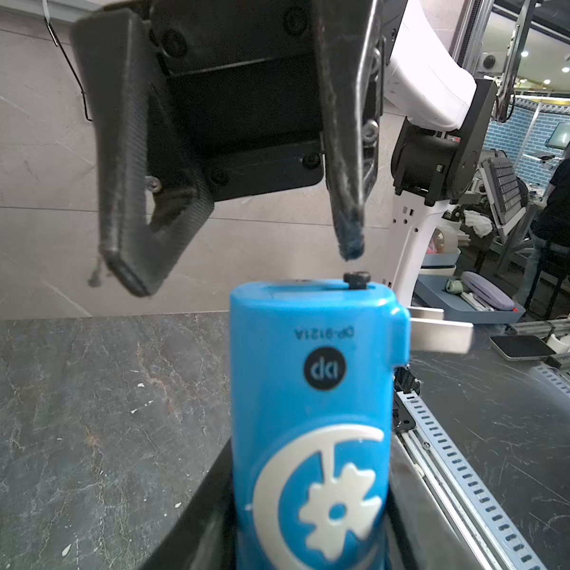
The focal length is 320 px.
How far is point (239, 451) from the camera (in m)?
0.07
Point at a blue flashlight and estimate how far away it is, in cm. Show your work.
Position in the image: (309, 394)
Endpoints: (232, 424), (391, 424)
Span in pixels = 391 - 232 = 159 px
True span: about 3.3 cm
Depth = focal length * true span / span in pixels = 320 * 3.3 / 159 = 6.6 cm
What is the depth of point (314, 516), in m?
0.06
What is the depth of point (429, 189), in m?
0.40
